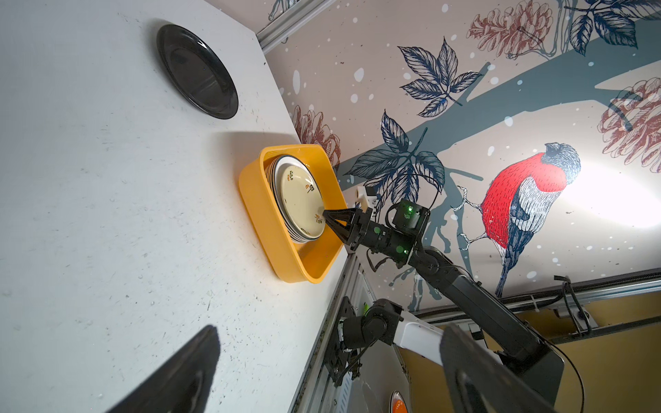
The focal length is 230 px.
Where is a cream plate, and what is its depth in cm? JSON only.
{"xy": [299, 191], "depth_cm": 51.2}
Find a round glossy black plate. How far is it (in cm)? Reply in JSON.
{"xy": [198, 73], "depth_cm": 40.9}
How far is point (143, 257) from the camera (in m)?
0.251
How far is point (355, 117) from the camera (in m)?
0.721
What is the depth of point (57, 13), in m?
0.250
